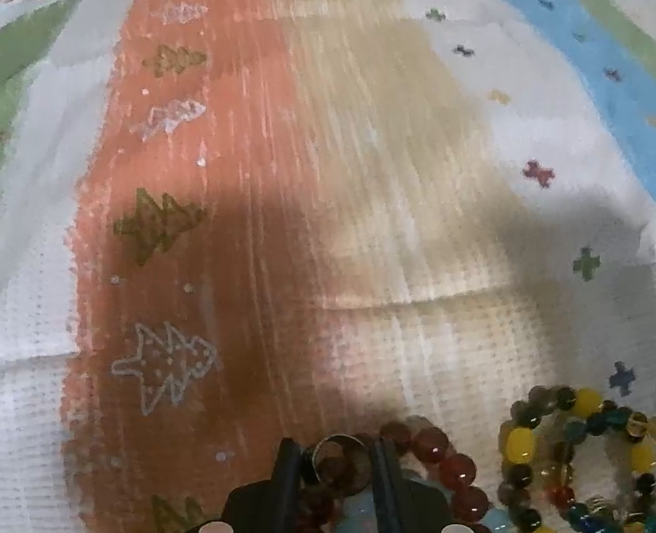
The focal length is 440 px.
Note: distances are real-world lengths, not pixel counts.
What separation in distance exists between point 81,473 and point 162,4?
330 millimetres

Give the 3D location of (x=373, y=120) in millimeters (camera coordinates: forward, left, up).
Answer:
(222, -23, 78)

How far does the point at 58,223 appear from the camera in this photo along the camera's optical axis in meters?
0.182

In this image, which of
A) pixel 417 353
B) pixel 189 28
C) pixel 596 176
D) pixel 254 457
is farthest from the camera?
pixel 189 28

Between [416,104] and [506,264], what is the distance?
0.347 ft

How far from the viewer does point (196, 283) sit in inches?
6.69

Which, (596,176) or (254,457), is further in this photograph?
(596,176)

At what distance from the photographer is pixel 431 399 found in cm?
15.2

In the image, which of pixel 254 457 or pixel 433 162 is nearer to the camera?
pixel 254 457

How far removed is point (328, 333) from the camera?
163 millimetres

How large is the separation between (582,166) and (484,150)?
62mm

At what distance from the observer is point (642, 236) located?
0.192 m

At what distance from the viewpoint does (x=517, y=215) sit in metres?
0.195

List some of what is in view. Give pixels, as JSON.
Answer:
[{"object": "small metal ring", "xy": [339, 440]}, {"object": "dark red bead bracelet", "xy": [460, 471]}]

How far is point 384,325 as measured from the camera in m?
0.165

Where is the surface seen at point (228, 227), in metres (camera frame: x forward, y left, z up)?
(0.184, 0.042, 0.017)

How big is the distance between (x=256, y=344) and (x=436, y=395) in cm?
6.9

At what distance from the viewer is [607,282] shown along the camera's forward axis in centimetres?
17.9
